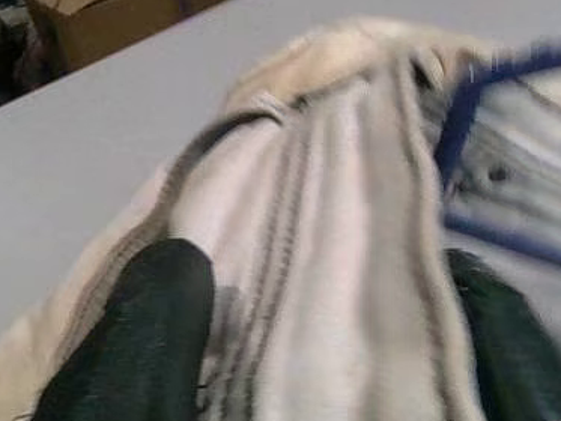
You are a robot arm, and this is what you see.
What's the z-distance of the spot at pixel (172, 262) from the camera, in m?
0.089 meters
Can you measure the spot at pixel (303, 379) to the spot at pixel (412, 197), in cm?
3.7 centimeters
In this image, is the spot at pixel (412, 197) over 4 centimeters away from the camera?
yes
